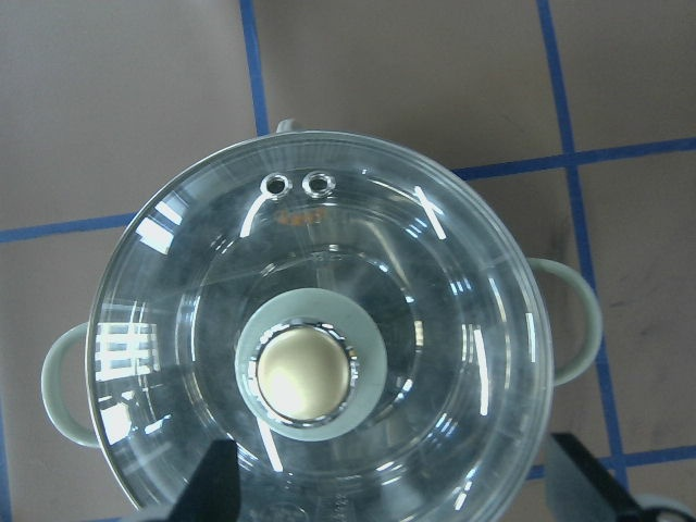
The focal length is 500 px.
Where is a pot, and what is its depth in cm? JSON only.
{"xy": [315, 301], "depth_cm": 23.5}
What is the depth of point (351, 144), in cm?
26.9
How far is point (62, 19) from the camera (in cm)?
42.1
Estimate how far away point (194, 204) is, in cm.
28.1
